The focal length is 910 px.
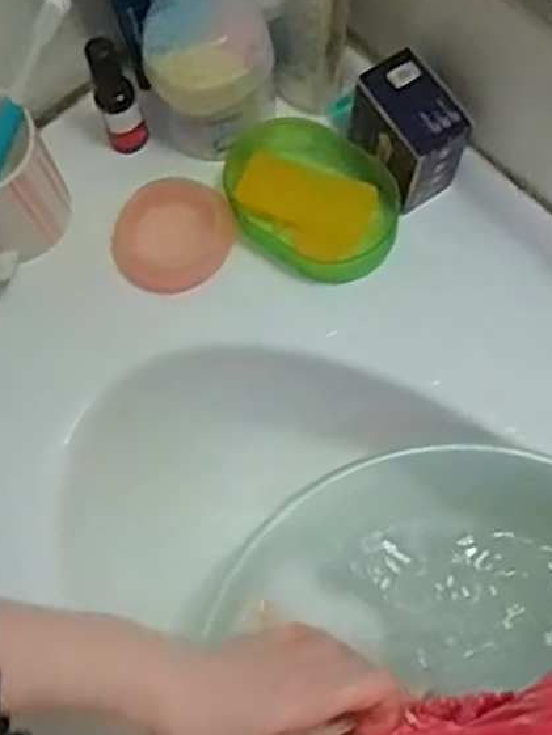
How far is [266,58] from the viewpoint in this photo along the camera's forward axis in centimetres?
60.1

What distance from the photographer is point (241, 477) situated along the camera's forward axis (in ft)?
2.101

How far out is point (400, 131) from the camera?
1.917 feet

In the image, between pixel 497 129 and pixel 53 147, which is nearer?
pixel 497 129

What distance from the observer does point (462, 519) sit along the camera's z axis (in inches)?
23.57

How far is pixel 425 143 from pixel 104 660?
1.187ft

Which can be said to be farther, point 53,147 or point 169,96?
point 53,147

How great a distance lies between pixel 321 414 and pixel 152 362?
12.0 centimetres

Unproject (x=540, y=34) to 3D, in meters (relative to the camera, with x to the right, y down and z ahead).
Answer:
(0.146, -0.182, 0.519)

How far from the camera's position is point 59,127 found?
680 mm

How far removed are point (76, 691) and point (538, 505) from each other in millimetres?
310

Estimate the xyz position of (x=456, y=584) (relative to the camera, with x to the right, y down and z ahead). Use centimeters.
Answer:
(11.8, 14.2, 58.2)

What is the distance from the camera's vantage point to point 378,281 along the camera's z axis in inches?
24.36

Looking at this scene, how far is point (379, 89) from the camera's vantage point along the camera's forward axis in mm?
585

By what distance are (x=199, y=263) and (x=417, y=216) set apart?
0.150 m

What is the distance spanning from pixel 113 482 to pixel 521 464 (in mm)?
276

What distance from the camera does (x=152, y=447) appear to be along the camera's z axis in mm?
630

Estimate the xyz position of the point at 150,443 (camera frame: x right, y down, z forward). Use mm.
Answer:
(-87, 53, 629)

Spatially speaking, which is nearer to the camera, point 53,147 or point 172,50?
point 172,50

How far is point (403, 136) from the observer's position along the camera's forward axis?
0.585 m

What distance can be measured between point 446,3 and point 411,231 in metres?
0.139
